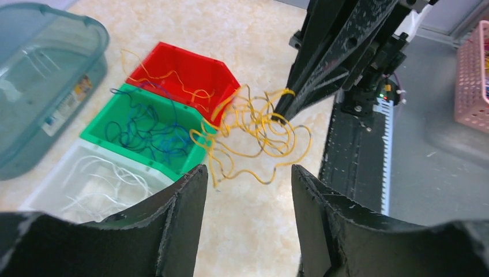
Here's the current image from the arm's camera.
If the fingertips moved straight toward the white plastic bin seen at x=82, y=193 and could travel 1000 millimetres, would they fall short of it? No
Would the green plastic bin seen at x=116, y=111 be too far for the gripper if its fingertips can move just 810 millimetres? No
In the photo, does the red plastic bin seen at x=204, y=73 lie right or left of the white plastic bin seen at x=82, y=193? Right
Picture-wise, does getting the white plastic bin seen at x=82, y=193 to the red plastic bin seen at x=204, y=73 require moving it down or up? Up
